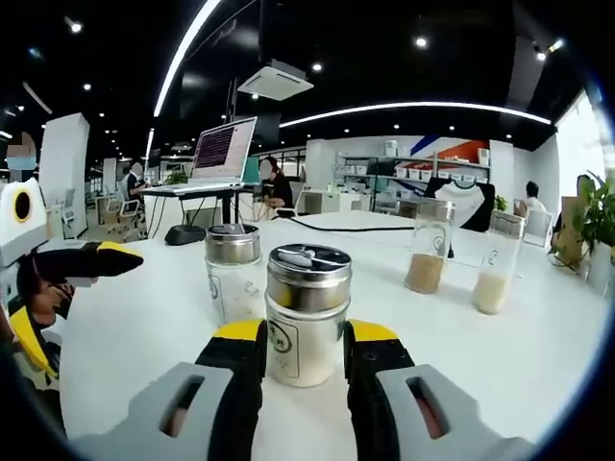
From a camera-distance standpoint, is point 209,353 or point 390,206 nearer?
point 209,353

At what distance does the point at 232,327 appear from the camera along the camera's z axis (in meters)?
0.089

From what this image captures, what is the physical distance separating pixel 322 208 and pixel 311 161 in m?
2.483

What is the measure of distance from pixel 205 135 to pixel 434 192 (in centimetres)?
122.1

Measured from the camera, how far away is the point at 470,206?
78.5cm

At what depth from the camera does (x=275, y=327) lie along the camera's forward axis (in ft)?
0.307

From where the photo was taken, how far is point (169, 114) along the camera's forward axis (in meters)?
3.660

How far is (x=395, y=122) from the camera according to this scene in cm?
445.2

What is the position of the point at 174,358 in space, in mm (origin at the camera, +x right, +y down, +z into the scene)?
(-99, 97, 106)

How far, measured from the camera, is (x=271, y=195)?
2413mm

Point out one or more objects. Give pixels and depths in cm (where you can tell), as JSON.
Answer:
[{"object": "seasoning bottle", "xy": [307, 315], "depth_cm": 8.5}, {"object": "clear jar", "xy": [233, 272]}]

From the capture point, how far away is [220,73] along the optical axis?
19.88 inches

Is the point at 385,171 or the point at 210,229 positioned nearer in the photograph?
the point at 210,229

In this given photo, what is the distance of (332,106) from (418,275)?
4909 millimetres

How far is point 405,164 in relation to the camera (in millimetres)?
4562

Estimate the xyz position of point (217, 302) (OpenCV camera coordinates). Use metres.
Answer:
(-0.069, 0.057, 0.142)

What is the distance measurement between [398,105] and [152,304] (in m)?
4.176

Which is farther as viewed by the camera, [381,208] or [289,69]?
[381,208]
